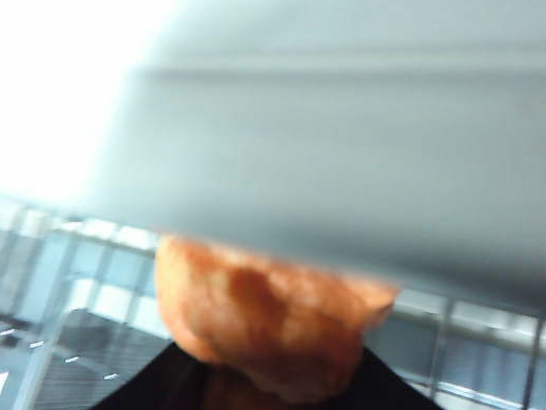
What's nearer the camera in this picture, the rack at (x=464, y=371) or the bread at (x=265, y=313)?
The bread.
Can you tell how far the spot at pixel (x=204, y=21) is from the camera?
14.4 cm.
I need the actual distance from the rack at (x=464, y=371) to the bread at (x=265, y=313), not the on-screen one.
14.1 cm.
